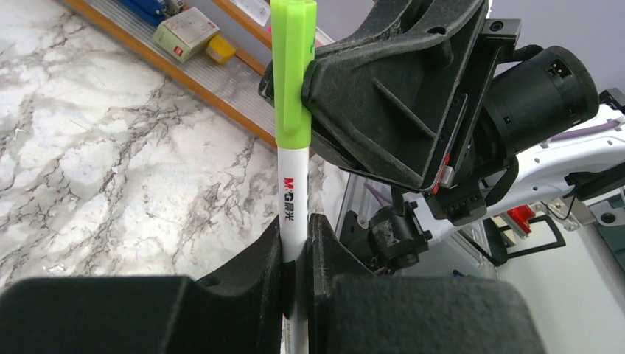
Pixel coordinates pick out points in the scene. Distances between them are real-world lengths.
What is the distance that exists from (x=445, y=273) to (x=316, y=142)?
2.346ft

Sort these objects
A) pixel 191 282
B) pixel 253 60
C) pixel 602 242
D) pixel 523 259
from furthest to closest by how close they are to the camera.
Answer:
pixel 523 259 → pixel 602 242 → pixel 253 60 → pixel 191 282

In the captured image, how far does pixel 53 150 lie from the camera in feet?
1.088

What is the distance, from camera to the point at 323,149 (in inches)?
5.59

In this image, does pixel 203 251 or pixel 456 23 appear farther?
pixel 203 251

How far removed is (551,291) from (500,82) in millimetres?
2585

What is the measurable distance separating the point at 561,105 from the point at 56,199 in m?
0.430

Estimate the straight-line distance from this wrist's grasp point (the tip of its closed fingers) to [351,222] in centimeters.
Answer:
45.4

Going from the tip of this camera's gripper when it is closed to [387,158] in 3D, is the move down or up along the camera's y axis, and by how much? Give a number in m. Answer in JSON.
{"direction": "up", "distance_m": 0.027}

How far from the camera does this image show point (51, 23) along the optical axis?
16.06 inches

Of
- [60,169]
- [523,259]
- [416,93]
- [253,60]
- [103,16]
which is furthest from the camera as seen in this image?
[523,259]

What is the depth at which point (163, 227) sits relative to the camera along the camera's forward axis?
14.43 inches

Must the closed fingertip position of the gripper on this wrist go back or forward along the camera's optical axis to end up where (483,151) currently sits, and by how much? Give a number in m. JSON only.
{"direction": "forward", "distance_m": 0.098}

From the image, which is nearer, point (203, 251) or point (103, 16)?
point (203, 251)

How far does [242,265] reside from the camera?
8.6cm

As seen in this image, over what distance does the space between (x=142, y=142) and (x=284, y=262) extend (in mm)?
388

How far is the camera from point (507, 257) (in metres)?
1.630

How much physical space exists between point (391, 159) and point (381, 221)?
356 millimetres

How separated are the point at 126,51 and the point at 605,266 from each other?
2.716m

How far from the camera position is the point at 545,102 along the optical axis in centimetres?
20.1

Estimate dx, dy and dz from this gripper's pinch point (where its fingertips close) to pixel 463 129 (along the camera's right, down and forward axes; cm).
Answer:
(8.0, -4.4, 0.8)

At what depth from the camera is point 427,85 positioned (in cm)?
14.9

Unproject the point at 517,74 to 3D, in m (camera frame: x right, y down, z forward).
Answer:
(0.134, -0.071, 0.210)

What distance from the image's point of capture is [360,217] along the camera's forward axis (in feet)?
2.022

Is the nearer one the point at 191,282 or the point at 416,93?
the point at 191,282

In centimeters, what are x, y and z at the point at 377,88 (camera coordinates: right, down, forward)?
(2.2, -3.4, 11.5)

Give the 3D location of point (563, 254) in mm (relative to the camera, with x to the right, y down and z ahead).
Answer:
(1756, 518, 2237)
